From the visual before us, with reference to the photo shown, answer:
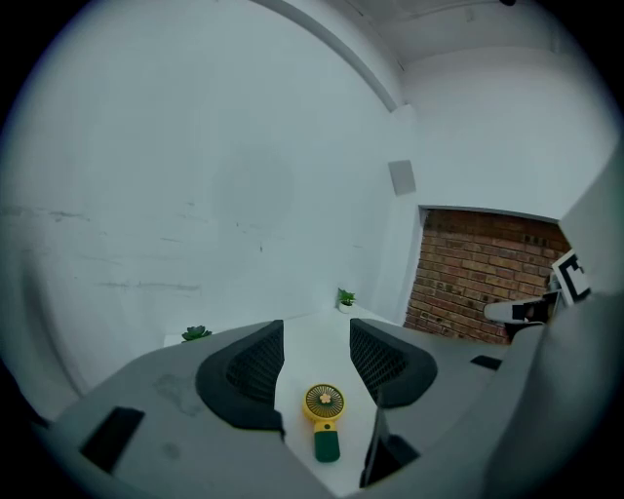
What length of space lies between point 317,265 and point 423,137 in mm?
1126

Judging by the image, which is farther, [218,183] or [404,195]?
[404,195]

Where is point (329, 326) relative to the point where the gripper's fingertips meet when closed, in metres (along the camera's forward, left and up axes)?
(0.377, -0.043, -0.221)

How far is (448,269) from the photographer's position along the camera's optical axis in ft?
2.483

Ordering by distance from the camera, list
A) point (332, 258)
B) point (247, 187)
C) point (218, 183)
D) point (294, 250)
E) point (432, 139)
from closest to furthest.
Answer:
point (218, 183) → point (247, 187) → point (294, 250) → point (332, 258) → point (432, 139)

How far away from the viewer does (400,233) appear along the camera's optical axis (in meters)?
0.851

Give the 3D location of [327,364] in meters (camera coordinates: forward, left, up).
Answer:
(0.314, -0.031, -0.286)

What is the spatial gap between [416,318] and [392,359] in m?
1.154

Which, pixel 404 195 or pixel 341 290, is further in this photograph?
pixel 404 195

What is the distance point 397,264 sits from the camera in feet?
2.792

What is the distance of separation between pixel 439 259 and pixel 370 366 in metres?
1.089

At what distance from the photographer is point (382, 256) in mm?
880

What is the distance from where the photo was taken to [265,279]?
1.363ft

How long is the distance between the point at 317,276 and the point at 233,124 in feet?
1.784

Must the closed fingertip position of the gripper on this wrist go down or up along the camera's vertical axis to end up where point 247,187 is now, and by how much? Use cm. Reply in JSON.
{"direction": "up", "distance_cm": 21.3}

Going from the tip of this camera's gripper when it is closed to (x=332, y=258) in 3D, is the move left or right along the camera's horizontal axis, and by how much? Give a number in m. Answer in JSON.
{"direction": "right", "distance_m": 0.065}

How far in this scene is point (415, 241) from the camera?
33.59 inches

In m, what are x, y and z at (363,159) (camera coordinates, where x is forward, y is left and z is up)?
(0.616, -0.229, 0.431)

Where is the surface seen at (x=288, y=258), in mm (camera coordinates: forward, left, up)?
(454, 83, -27)

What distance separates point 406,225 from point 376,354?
958mm

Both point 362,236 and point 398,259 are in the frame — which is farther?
point 398,259

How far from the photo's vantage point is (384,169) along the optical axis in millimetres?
755

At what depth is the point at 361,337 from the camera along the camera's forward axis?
7.8cm

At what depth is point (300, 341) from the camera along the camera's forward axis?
387mm

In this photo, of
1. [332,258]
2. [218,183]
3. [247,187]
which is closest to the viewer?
[218,183]

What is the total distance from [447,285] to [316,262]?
89.9 centimetres

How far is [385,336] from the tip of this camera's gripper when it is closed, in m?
0.055
